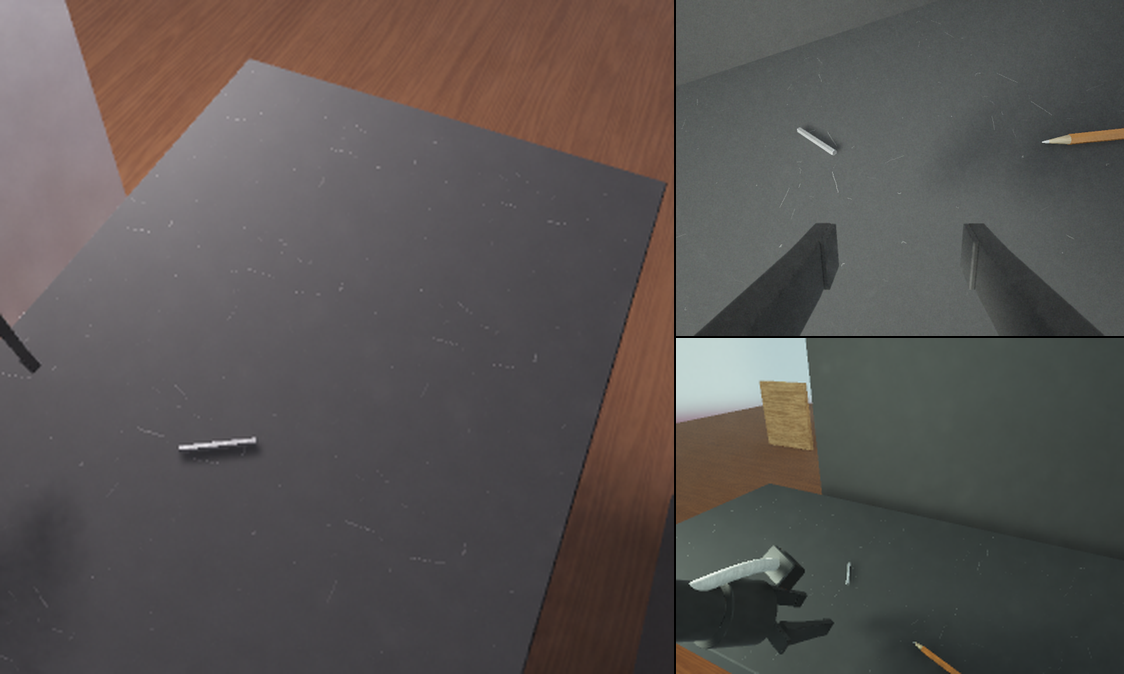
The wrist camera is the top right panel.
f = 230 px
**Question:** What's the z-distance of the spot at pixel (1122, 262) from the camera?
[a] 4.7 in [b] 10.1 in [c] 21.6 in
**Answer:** [a]

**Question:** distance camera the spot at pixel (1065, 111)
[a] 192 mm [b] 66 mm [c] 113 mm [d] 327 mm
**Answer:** [a]

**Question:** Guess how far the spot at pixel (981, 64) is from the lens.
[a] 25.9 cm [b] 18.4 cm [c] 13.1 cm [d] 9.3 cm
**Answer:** [a]

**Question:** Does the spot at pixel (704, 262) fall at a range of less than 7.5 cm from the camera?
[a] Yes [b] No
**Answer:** [b]

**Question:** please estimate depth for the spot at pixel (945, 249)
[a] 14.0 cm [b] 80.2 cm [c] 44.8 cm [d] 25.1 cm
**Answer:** [a]

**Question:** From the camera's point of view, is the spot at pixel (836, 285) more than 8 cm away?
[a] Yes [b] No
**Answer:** [a]

